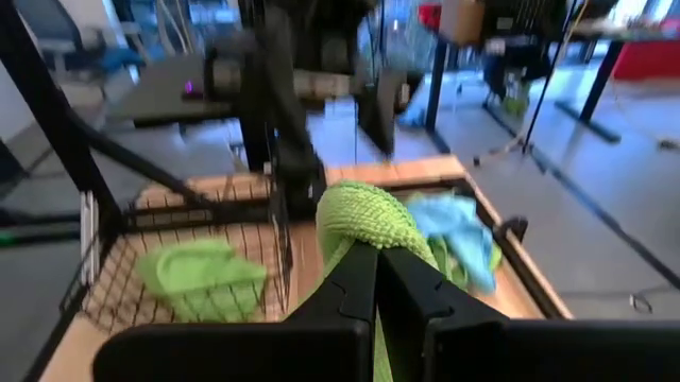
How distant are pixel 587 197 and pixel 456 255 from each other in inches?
80.92

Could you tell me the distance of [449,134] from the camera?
2803mm

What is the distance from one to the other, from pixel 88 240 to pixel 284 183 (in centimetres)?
35.4

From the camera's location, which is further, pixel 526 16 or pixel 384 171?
pixel 526 16

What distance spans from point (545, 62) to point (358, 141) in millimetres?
1580

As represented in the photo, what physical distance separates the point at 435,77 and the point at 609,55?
145.8 centimetres

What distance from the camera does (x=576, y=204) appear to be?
2090 millimetres

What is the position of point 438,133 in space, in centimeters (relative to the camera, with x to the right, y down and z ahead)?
(74.9, -47.4, 280.9)

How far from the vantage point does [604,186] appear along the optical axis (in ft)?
7.334

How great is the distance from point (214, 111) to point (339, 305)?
105.0 cm

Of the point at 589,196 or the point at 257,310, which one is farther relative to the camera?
the point at 589,196

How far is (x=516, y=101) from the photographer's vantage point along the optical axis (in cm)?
303.0

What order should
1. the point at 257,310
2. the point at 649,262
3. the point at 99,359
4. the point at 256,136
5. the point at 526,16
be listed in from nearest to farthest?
the point at 99,359 → the point at 257,310 → the point at 256,136 → the point at 649,262 → the point at 526,16

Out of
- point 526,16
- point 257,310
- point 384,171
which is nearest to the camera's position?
point 257,310

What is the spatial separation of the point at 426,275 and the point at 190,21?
316.8 cm

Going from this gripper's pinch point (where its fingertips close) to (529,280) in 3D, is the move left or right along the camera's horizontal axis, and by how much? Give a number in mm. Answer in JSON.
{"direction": "right", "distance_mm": 296}

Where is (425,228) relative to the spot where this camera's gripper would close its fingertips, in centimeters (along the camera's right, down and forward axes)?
(11.8, 4.2, 45.1)

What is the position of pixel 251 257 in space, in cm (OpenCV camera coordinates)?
(-17.3, 12.0, 62.6)

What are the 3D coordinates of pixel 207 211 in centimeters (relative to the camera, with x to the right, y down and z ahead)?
(-27.6, 4.1, 68.2)

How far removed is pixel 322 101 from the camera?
0.946 feet

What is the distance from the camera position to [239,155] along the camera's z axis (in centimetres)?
252.0

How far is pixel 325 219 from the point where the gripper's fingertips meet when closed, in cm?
2.0

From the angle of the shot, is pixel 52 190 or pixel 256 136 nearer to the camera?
pixel 256 136

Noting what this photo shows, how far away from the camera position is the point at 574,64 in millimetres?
3555

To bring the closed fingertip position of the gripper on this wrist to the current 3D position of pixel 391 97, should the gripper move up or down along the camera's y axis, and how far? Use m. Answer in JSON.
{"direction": "up", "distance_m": 0.092}

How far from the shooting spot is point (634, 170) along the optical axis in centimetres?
237.3

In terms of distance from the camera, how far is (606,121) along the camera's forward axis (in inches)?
115.60
